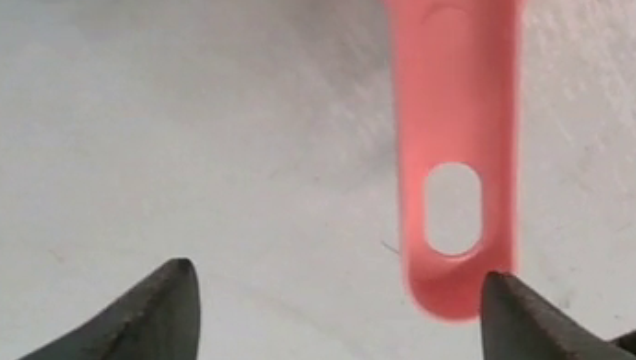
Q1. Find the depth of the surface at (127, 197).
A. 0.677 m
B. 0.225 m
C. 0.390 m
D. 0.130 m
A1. B. 0.225 m

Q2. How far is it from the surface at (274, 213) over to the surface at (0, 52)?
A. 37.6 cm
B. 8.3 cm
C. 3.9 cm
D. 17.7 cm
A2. B. 8.3 cm

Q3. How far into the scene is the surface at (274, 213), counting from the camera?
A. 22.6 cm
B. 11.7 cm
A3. A. 22.6 cm

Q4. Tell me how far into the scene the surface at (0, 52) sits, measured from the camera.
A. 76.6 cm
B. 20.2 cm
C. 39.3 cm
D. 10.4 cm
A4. B. 20.2 cm

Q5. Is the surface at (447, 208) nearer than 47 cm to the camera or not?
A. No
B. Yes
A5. B. Yes

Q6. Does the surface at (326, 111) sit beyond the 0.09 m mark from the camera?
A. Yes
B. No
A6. A. Yes

